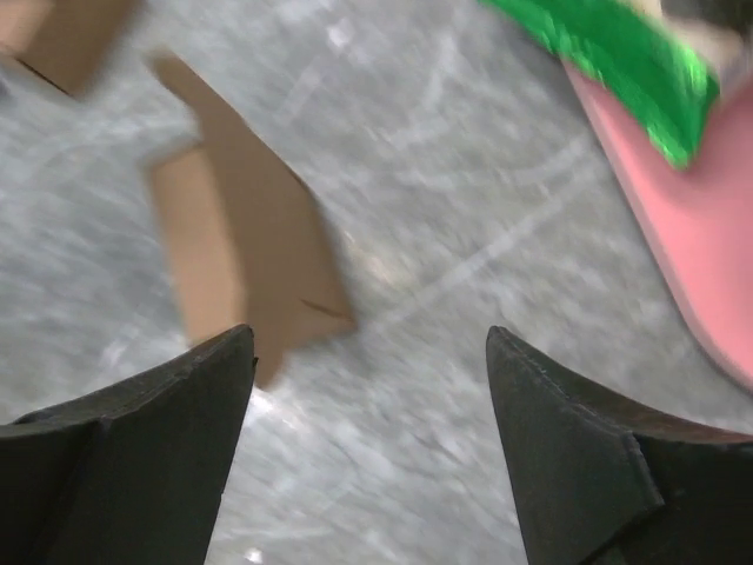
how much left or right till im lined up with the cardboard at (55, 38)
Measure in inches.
Left by 9.9 inches.
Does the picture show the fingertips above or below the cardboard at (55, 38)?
Below.
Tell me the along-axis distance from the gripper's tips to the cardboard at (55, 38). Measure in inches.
11.3 inches.
